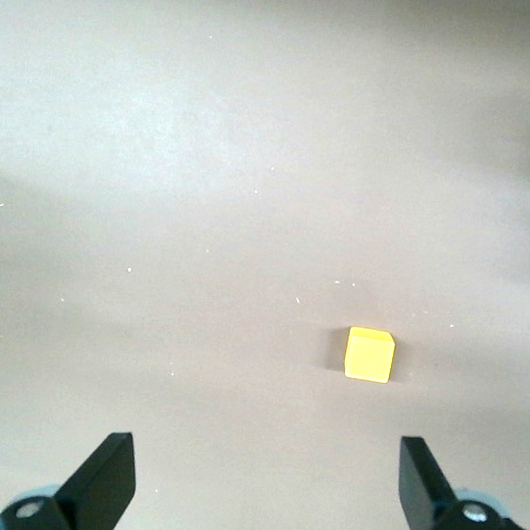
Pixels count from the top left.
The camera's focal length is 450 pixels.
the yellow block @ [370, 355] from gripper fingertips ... 369 millimetres
